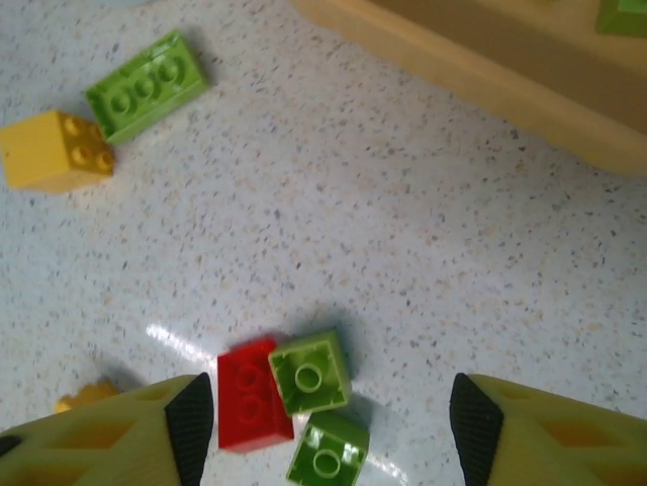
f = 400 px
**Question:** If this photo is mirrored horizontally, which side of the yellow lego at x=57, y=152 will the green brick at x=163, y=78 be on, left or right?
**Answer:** left

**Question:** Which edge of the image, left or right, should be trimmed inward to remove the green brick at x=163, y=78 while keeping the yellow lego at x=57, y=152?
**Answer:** right

